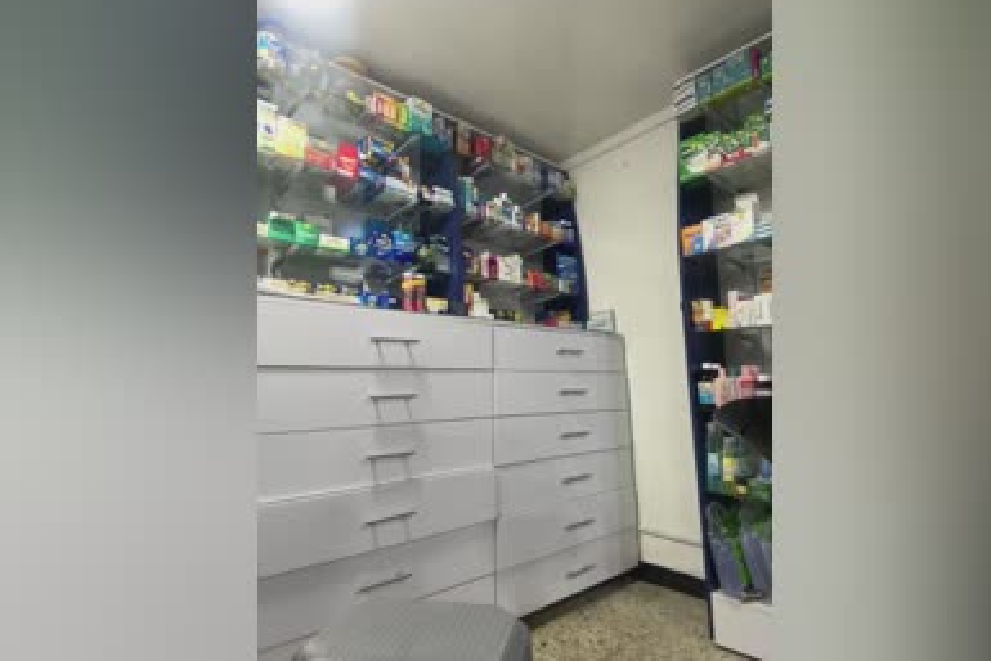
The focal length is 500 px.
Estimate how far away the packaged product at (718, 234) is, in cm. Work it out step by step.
Endpoints: (717, 215), (717, 248)
Real size: about 12.4 cm
Apparent size = 248 - 215 = 33 px
Distance from the camera = focal length * real size / apparent size = 500 * 12.4 / 33 = 187.9 cm
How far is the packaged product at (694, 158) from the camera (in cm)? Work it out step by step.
Endpoints: (697, 134), (697, 175)
Real size: about 15.5 cm
Apparent size = 175 - 134 = 41 px
Distance from the camera = focal length * real size / apparent size = 500 * 15.5 / 41 = 189.0 cm
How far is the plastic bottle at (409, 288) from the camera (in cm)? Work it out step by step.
Endpoints: (411, 270), (411, 311)
Real size: about 16.4 cm
Apparent size = 311 - 270 = 41 px
Distance from the camera = focal length * real size / apparent size = 500 * 16.4 / 41 = 200.0 cm
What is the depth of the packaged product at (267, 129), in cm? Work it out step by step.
Endpoints: (267, 101), (267, 152)
Real size: about 17.0 cm
Apparent size = 152 - 101 = 51 px
Distance from the camera = focal length * real size / apparent size = 500 * 17.0 / 51 = 166.7 cm
